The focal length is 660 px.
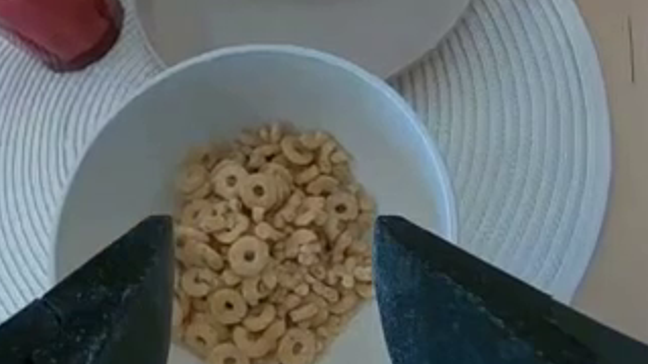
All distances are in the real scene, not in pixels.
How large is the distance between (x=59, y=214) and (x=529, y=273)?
19.0cm

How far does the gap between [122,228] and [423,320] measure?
211 millimetres

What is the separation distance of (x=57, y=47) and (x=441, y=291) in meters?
0.310

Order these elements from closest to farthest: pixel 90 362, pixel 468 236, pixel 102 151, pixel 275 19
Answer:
pixel 90 362 < pixel 102 151 < pixel 468 236 < pixel 275 19

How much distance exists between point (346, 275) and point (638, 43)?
0.556ft

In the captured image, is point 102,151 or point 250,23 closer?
point 102,151

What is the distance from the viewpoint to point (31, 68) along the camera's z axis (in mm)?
368

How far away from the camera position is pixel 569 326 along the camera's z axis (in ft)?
0.245

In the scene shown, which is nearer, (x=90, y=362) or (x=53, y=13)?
(x=90, y=362)

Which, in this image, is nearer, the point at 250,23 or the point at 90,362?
the point at 90,362

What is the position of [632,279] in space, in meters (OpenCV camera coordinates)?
(0.118, 0.037, 0.282)

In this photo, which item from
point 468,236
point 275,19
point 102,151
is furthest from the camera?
point 275,19

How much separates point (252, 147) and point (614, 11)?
0.591ft

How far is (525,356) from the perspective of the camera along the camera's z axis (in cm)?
6.9

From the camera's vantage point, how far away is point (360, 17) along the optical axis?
33.9 centimetres

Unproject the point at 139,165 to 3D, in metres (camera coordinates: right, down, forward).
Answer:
(-0.080, -0.007, 0.277)

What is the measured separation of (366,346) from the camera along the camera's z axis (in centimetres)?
27.1

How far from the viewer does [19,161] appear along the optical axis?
34.6cm

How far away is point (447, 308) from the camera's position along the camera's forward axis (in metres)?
0.083

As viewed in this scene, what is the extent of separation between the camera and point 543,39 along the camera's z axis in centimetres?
32.3

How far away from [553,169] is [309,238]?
0.110 m

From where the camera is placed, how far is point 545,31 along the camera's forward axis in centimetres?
32.4

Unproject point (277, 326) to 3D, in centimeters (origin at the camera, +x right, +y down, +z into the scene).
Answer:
(-2.0, 5.8, 27.3)
